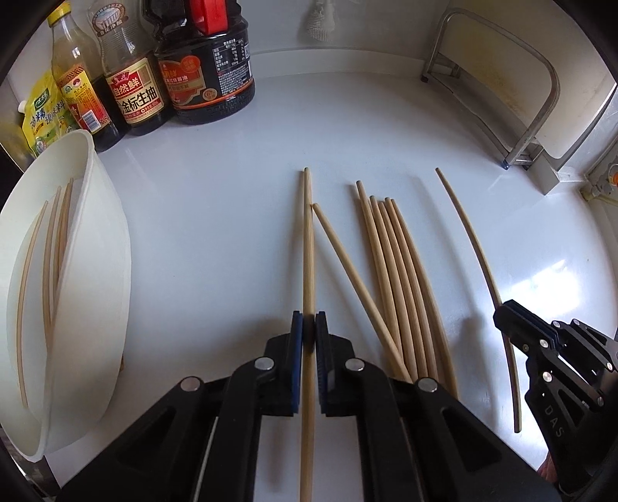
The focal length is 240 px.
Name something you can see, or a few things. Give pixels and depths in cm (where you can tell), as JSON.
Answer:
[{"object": "white holder", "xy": [89, 270]}, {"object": "large dark jug", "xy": [211, 66], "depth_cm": 15.0}]

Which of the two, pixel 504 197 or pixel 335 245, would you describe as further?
pixel 504 197

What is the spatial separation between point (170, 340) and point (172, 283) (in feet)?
0.130

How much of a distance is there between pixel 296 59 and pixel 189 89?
16.4cm

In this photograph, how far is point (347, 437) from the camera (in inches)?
4.38

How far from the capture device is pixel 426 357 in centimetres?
12.8

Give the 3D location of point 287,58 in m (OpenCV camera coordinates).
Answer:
(-0.028, -0.271, 0.234)

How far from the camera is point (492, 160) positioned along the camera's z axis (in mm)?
211

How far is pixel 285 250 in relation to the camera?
0.512 ft

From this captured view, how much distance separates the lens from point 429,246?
161mm

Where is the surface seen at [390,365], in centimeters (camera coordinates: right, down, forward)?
(5.0, 6.5, 12.9)

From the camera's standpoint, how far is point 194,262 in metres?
0.150

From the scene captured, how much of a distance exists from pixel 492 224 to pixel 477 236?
31 millimetres

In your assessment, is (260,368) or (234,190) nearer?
(260,368)

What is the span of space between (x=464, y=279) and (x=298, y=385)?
0.149 metres

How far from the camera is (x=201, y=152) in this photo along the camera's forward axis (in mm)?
192

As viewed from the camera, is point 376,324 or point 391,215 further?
point 391,215

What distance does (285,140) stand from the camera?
0.198 metres
